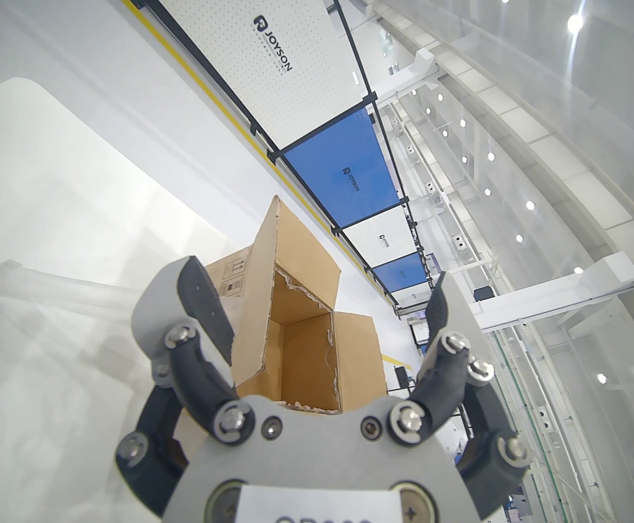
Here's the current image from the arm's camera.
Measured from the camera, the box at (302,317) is 2 ft away.
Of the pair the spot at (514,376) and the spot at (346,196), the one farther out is the spot at (514,376).
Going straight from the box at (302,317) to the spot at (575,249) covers 21 ft.
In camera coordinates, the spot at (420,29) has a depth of 19 ft.
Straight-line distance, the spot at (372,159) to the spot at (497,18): 16 ft.
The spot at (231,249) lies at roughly 2 ft from the camera.
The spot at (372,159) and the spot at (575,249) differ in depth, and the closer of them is the spot at (372,159).
